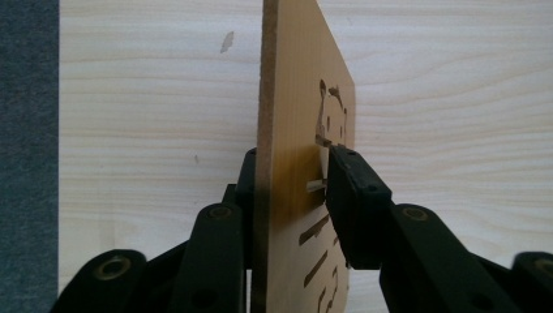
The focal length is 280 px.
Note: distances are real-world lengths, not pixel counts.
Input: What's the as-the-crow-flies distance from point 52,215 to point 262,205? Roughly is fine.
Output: 1.04 metres.
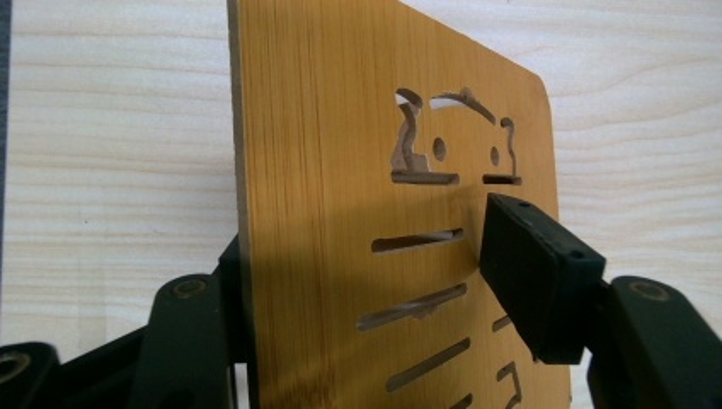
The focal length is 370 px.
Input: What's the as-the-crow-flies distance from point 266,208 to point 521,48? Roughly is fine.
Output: 0.15 metres.
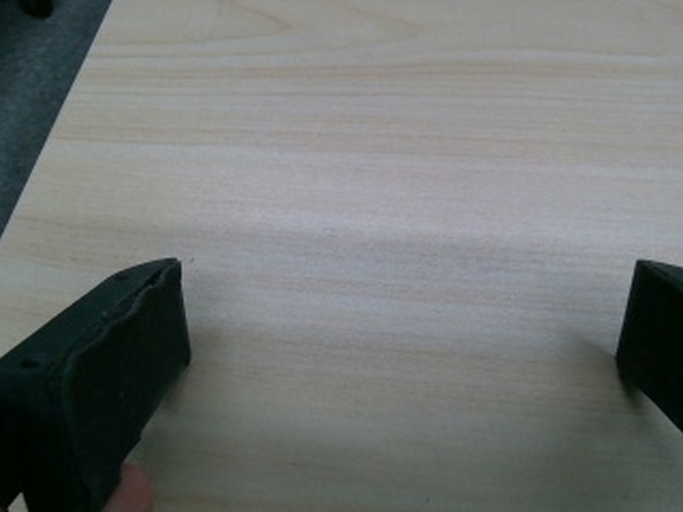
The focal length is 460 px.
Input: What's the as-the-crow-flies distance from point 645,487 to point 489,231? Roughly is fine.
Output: 0.06 metres.
